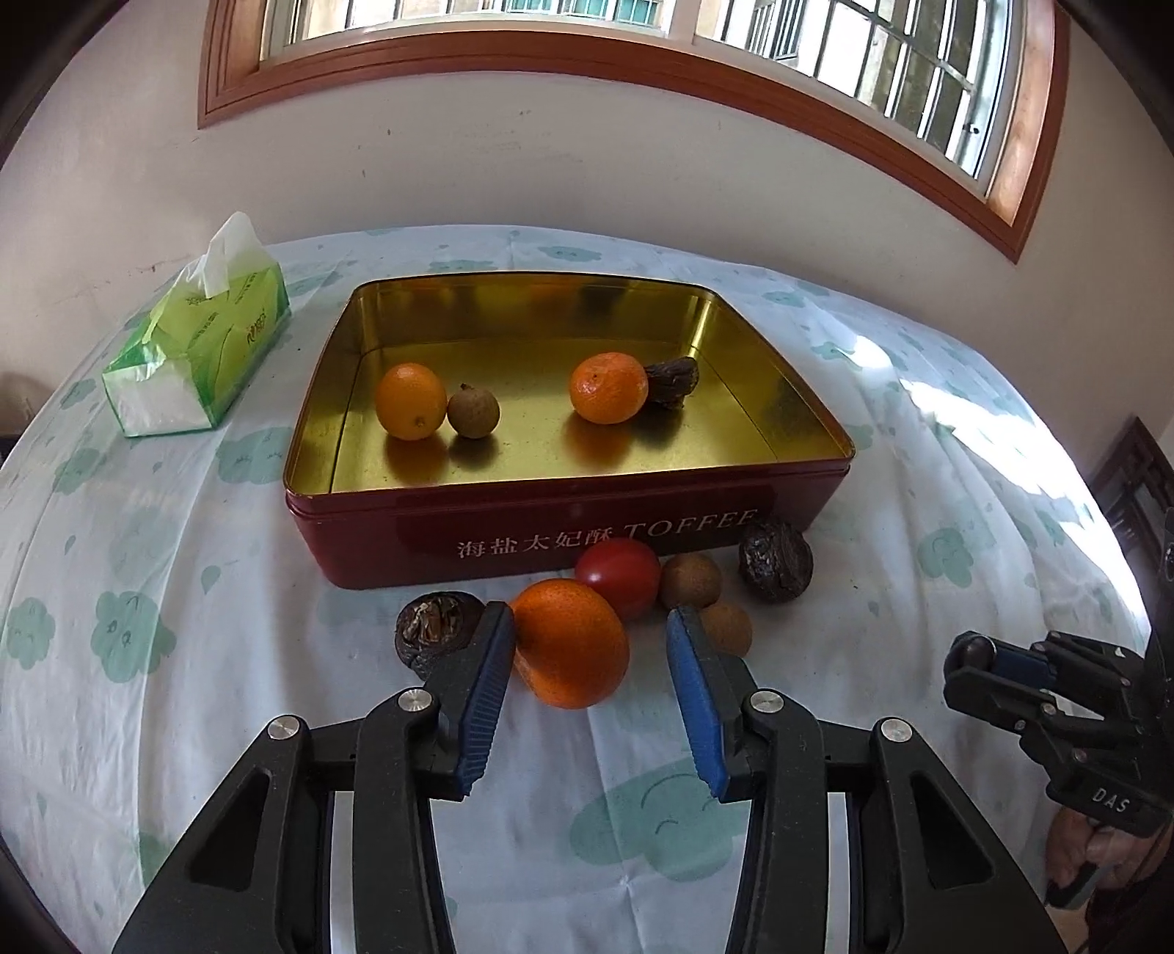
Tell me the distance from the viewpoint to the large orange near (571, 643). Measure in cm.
approximately 11.5 centimeters

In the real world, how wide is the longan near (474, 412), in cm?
approximately 2.6 centimeters

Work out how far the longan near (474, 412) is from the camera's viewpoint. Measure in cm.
approximately 20.5 centimeters

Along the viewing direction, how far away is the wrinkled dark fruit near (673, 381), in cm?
approximately 23.6 centimeters

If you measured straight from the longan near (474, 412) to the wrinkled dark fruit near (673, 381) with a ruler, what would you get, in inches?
approximately 4.2 inches

